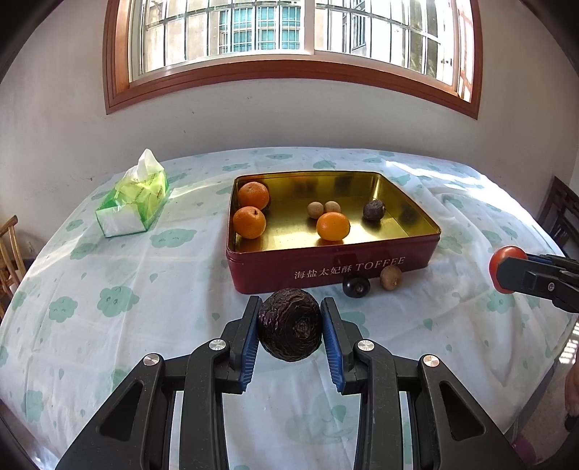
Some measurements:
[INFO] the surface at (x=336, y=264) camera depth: 20.3 centimeters
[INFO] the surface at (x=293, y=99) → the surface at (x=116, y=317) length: 72.5 centimeters
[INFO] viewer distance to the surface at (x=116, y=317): 17.3 centimeters
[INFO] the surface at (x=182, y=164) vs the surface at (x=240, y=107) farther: the surface at (x=240, y=107)
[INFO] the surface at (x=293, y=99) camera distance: 61.0 centimeters
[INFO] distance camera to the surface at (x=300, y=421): 12.0 centimeters
